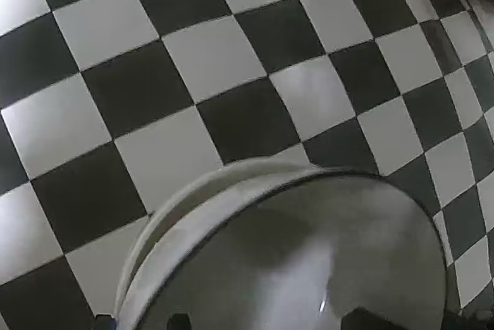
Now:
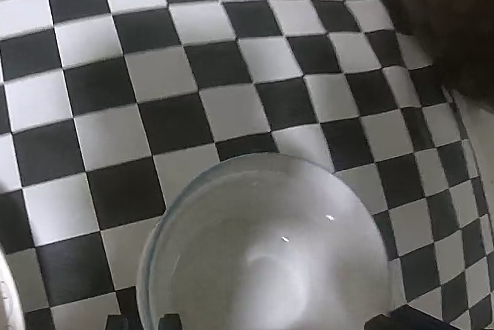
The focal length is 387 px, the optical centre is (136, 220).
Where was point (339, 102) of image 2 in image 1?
[347, 23]
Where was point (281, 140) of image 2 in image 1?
[282, 86]
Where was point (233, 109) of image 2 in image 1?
[211, 55]
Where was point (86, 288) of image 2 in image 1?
[60, 329]
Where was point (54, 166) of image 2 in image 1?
out of view
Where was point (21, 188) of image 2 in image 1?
out of view
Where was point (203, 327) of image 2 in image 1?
out of view
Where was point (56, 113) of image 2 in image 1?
out of view
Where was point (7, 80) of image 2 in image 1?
out of view
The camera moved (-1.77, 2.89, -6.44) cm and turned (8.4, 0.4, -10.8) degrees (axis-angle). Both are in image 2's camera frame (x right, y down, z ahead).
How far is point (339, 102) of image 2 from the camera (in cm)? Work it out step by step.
In image 1: (347, 23)
Lens distortion: too large to triangulate
Depth ≈ 26.2 cm
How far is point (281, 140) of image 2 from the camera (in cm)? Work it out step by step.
In image 1: (282, 86)
Lens distortion: too large to triangulate
Depth ≈ 25.5 cm
